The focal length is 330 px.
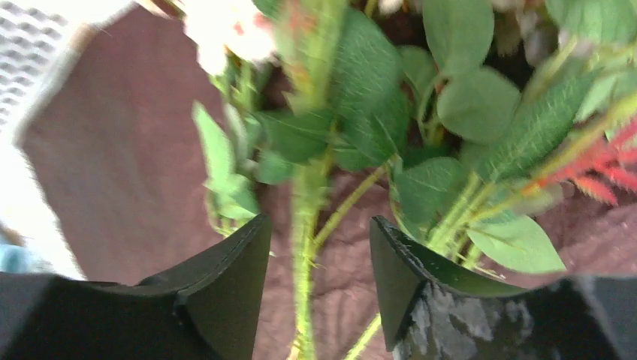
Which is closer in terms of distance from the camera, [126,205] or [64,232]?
[126,205]

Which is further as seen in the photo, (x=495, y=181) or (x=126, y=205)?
(x=126, y=205)

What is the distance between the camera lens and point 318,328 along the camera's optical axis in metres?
0.241

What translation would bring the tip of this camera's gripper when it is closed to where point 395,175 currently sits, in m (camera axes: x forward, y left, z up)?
(0.011, -0.037, 0.022)

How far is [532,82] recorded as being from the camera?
0.124 m

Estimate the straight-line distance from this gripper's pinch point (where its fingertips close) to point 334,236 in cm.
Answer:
7.6

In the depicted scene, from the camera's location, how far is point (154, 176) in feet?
0.900

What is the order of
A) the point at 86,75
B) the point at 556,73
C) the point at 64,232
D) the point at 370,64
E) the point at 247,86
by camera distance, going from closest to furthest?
the point at 556,73
the point at 370,64
the point at 247,86
the point at 86,75
the point at 64,232

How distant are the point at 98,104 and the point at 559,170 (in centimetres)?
33.7

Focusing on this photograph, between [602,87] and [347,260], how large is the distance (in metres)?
0.161

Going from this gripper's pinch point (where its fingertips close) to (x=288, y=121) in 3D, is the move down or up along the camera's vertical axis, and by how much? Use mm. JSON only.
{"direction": "up", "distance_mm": 48}

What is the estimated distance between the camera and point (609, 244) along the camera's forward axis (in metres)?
0.167

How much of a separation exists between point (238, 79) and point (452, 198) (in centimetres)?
13.4

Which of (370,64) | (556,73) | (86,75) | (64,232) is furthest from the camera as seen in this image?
(64,232)

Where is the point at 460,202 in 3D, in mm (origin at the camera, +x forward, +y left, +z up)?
(143, -61, -8)

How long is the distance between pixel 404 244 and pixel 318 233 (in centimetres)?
12.6

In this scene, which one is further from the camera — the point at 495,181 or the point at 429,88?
the point at 429,88

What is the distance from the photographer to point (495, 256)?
16.1 centimetres

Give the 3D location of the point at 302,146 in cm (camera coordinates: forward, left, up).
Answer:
(16.3, 1.0, 1.9)

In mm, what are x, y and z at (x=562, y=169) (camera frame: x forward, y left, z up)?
(120, -90, 5)

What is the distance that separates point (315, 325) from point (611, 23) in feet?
0.758

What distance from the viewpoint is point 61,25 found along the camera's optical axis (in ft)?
0.861

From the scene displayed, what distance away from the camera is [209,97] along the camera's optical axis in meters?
0.241

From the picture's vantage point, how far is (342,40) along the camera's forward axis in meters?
0.144

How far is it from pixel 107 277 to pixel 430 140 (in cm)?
33.8

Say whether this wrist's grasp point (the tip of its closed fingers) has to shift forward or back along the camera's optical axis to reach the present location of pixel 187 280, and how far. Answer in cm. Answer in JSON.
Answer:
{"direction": "back", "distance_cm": 7.6}

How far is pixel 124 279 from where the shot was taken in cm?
31.5
